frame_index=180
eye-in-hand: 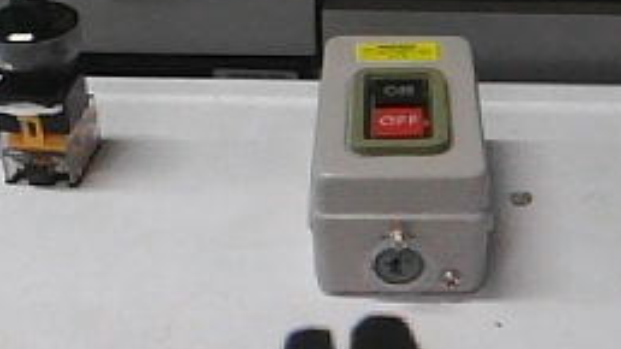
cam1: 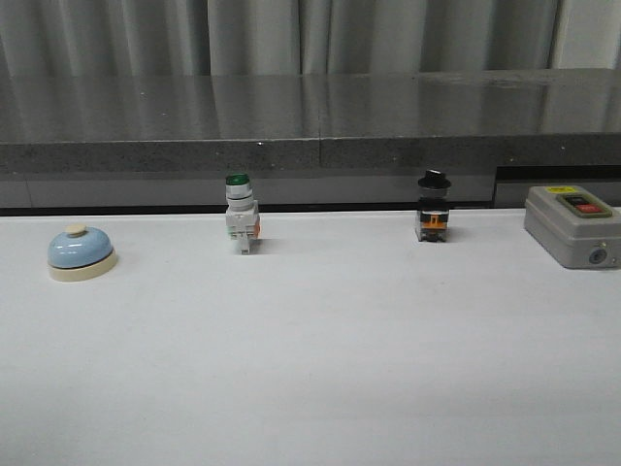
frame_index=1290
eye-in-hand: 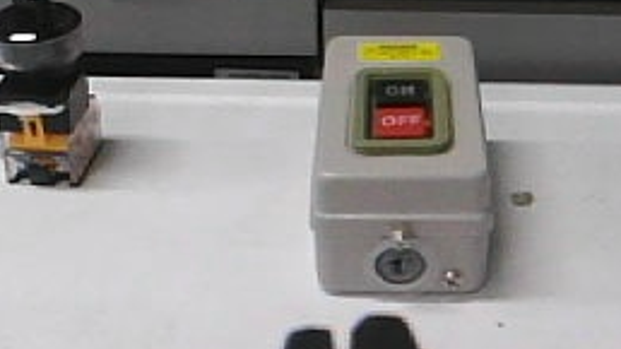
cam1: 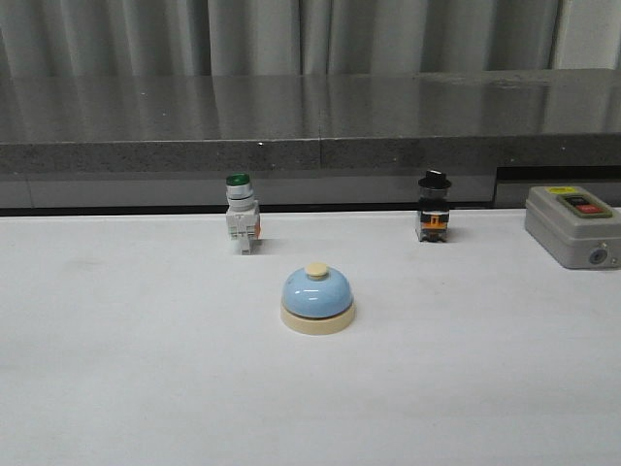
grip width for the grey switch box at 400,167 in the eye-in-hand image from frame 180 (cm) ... 5.7
